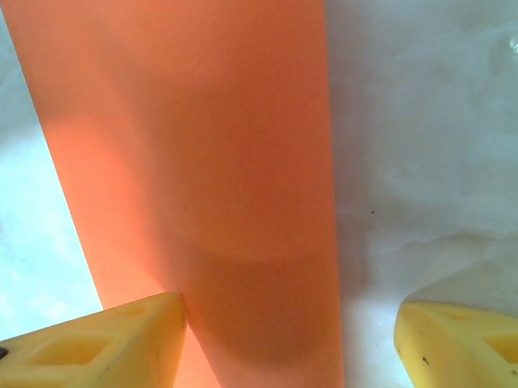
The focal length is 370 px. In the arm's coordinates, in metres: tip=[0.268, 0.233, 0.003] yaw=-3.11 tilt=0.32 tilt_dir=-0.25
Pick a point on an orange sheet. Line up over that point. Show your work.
Orange sheet: pixel (173, 60)
Where the gripper would land: (298, 309)
Error right in the picture: about -0.024 m
Error up in the picture: about 0.061 m
Picture right, in the arm's axes = (cos(yaw), sin(yaw)) = (cos(-3.11), sin(-3.11)) = (-1.000, -0.032)
Picture up, in the arm's axes = (-sin(yaw), cos(yaw)) = (0.032, -1.000)
Move = error right * picture right + error up * picture up = -0.024 * (-1.000, -0.032) + 0.061 * (0.032, -1.000) = (0.026, -0.060) m
Goal = tip + move = (0.268, 0.233) + (0.026, -0.060) = (0.294, 0.173) m
Distance to move = sqrt(0.026^2 + (-0.060)^2) = 0.065 m
Lined up before moving (within 0.02 m)? 0.065 >= 0.02, so no
